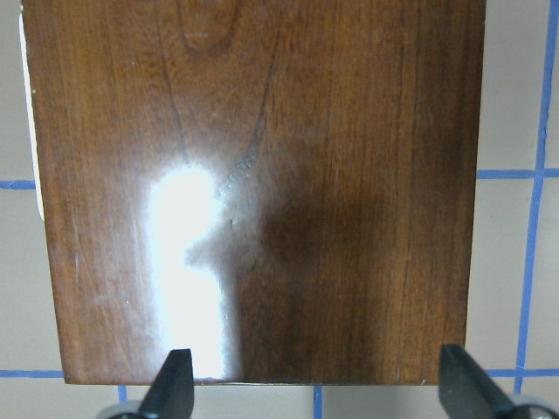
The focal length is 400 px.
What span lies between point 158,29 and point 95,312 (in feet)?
0.575

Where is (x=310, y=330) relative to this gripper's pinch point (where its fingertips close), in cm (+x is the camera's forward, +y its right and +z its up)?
(9.5, 0.6, -1.8)

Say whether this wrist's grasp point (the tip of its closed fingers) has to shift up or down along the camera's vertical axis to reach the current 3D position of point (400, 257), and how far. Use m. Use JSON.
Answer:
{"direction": "up", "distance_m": 0.030}

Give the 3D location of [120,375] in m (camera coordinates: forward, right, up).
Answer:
(0.264, -0.105, -0.107)

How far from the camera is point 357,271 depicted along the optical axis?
24.8 centimetres

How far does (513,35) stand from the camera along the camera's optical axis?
16.45 inches

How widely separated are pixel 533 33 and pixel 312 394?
47.0 cm

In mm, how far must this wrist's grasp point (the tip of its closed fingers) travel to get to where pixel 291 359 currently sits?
106

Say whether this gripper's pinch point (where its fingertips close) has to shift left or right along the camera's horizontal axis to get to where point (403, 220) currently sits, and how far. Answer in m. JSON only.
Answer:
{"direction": "right", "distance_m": 0.060}

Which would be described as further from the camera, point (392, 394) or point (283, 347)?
point (392, 394)

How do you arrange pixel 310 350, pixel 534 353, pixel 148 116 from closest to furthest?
pixel 148 116 → pixel 310 350 → pixel 534 353

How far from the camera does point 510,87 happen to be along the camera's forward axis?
16.81 inches

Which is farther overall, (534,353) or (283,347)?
(534,353)

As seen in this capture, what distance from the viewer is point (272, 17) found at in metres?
0.223

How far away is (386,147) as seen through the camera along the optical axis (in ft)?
0.768

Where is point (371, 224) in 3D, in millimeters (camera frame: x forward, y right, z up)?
(242, 54, -8)

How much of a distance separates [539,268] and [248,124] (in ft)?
1.324

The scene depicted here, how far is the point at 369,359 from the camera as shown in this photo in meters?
0.257

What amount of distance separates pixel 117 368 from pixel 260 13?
235 mm

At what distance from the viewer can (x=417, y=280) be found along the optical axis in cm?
24.7

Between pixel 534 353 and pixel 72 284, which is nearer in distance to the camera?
pixel 72 284

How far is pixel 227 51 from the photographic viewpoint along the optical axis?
22.7 cm

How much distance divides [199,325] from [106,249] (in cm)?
7.4

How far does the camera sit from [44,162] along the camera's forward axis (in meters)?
0.240

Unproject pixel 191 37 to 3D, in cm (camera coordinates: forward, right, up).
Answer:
(22.6, -5.0, 9.7)

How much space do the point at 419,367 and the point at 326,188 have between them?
0.424 feet

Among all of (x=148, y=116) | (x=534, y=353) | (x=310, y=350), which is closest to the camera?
(x=148, y=116)
